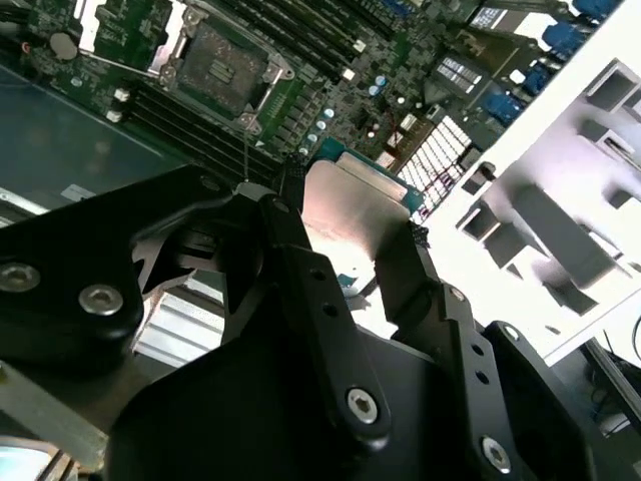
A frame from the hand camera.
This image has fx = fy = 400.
1. From the camera's point of view, is pixel <77, 364> more than 1 inch away? True or false?
true
2. From the camera's point of view, is pixel <181, 358> more than 15 inches away? True or false?
true
3. From the camera's point of view, is pixel <621, 354> more than 80 inches away? True or false?
false
4. From the camera's point of view, is pixel <463, 213> more than 5 inches away? True or false?
true
